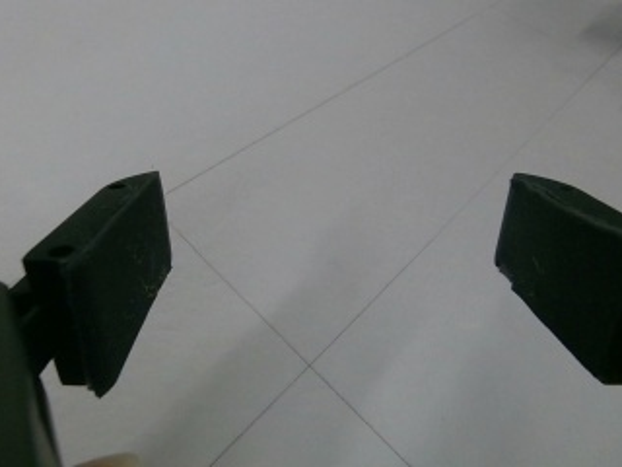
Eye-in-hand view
straight-line distance the spot at pixel column 560, row 411 to the spot at pixel column 278, row 209 (centimeters): 13.1
which farther the spot at pixel column 348, row 191 or the spot at pixel column 39, row 304: spot at pixel column 348, row 191
z offset the spot at pixel column 566, row 35 from the spot at pixel column 41, row 49 (centimeters): 9.9
the spot at pixel column 278, row 209 depth (from camera) (centimeters): 18.2
depth reading for the spot at pixel column 32, row 281 (centimeters): 6.8
d(the spot at pixel column 41, row 49, the spot at pixel column 566, row 35) (centimeters): 35.6
